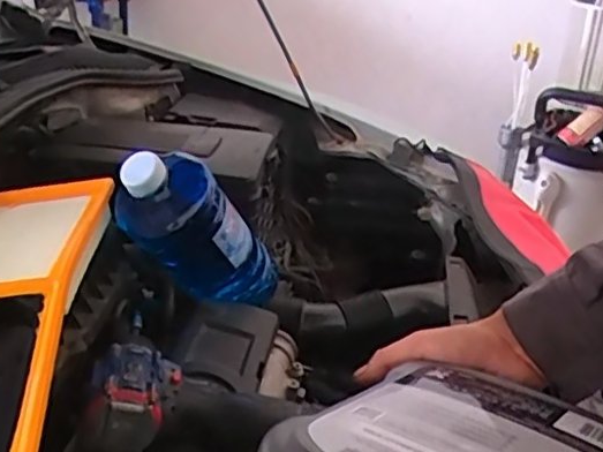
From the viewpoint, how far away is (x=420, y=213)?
1.129m

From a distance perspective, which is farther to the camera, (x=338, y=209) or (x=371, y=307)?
(x=338, y=209)

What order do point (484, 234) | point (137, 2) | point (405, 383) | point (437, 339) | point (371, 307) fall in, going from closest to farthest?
point (405, 383) < point (437, 339) < point (371, 307) < point (484, 234) < point (137, 2)

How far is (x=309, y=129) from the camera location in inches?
49.61

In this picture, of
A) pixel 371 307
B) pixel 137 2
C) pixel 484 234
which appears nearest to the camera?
pixel 371 307

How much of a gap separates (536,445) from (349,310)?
18.91 inches

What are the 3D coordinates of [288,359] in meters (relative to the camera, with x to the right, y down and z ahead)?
(-0.014, 0.149, 0.769)

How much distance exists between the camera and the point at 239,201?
922 mm

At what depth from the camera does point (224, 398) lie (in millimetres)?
561

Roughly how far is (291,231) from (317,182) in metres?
0.118

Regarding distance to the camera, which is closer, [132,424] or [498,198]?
[132,424]

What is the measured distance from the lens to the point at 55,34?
1.359 metres

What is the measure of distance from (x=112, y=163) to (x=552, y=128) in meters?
1.328

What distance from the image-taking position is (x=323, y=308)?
868 mm

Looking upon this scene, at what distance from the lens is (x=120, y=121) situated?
1108 millimetres

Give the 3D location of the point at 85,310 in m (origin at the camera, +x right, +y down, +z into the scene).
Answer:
(-0.189, 0.074, 0.602)

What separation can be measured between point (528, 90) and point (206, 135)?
4.319 feet

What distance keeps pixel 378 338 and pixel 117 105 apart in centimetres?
60.2

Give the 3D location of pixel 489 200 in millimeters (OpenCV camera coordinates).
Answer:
(307, -42, 1128)

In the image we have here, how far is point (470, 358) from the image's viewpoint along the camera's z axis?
53.1 cm

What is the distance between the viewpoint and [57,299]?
0.465 metres

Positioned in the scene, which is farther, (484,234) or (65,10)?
(65,10)

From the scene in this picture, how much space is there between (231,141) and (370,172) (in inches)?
12.35
